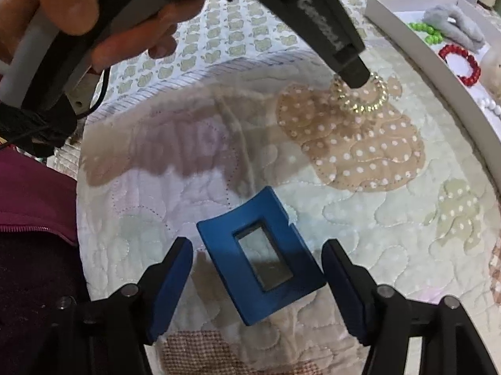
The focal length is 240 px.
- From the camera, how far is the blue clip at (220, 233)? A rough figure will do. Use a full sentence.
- Seen from the camera, the blue clip at (220, 233) lies at a depth of 5 inches.
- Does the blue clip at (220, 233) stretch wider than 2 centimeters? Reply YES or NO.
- YES
